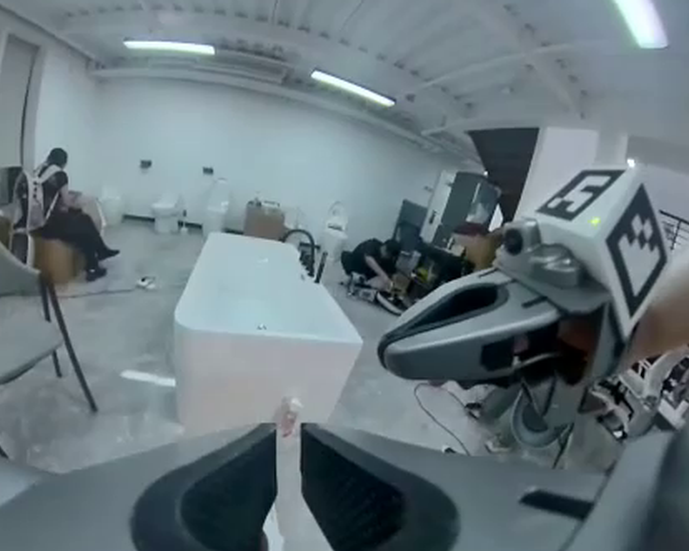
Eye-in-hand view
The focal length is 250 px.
Find which of pixel <178, 157> and pixel <109, 378> lies farther from the camera. Return JSON.
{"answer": "pixel <178, 157>"}
Would you say pixel <297, 445> sits under 2ft away from the camera? Return JSON.
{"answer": false}
Tell me the distance between the camera and pixel <340, 365>. Report lengths in feet. Return JSON.
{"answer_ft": 3.3}
i need the depth for pixel <160, 170>
Report lengths in feet. Return JSON.
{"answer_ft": 11.1}
Which is at a greater distance from the camera, pixel <340, 125> or pixel <167, 345>? Return JSON.
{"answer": "pixel <340, 125>"}
